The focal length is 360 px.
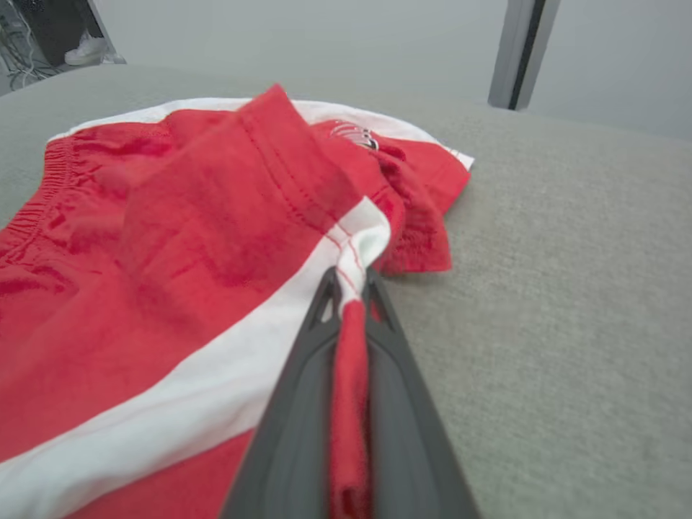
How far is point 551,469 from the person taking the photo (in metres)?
0.113

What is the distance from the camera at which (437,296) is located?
16.0cm

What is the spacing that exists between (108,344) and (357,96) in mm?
292

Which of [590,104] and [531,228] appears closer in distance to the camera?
[531,228]

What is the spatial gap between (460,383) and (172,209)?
0.131m

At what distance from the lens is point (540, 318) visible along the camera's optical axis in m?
0.149

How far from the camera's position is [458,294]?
0.524 feet

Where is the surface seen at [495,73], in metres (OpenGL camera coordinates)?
(0.232, 0.289, -0.532)

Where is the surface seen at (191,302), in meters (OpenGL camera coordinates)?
(-0.060, -0.017, -0.138)

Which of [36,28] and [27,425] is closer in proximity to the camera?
[27,425]

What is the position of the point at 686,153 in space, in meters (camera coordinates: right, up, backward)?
(0.250, 0.078, -0.242)

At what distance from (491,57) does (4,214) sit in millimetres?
601

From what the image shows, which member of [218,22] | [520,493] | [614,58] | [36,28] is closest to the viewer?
[520,493]

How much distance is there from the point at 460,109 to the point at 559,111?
333mm

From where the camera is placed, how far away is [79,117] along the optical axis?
335 mm

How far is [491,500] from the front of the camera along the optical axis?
0.359 feet

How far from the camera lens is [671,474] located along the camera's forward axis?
10.8 cm

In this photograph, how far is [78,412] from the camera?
0.396 ft

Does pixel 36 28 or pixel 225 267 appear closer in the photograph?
pixel 225 267

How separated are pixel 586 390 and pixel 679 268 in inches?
3.62

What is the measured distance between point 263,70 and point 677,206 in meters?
0.746

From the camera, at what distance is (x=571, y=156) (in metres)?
0.237

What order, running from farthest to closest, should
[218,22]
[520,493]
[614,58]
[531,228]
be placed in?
[218,22] → [614,58] → [531,228] → [520,493]
